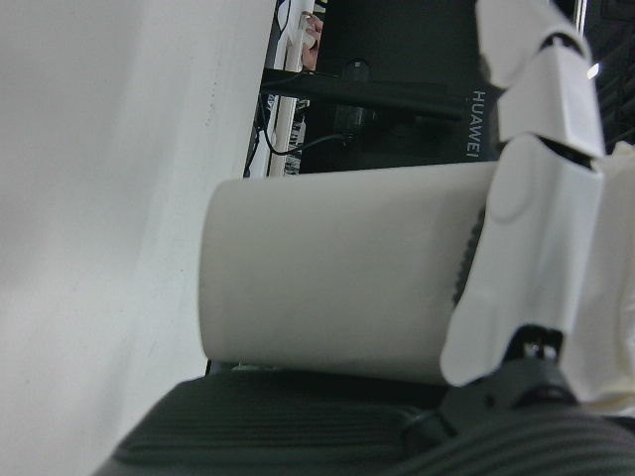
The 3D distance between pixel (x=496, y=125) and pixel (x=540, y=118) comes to 0.4 inches.
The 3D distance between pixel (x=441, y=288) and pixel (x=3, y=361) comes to 7.6 inches.
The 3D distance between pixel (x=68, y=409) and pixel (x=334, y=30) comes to 27.1 inches.
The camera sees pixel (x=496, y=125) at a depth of 4.1 inches.
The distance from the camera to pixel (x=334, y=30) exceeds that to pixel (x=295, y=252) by 25.2 inches.
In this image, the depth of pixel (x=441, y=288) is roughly 4.2 inches.
